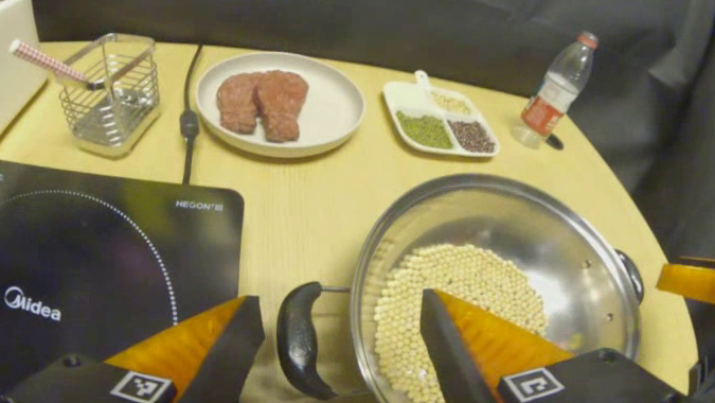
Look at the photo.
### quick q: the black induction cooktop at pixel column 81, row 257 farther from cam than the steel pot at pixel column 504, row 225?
no

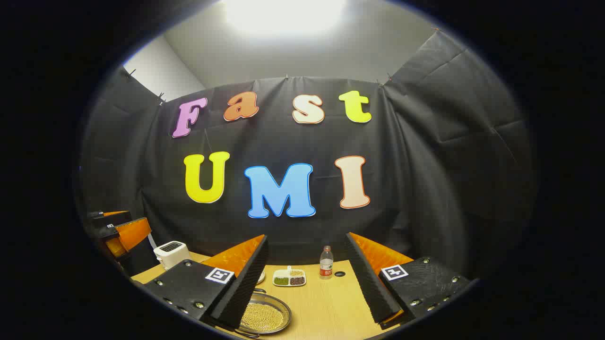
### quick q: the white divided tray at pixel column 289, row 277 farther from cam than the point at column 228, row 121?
no

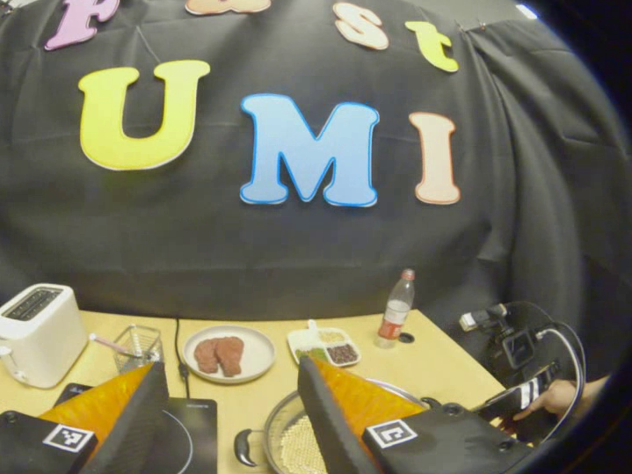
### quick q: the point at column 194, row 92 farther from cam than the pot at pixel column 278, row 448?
yes

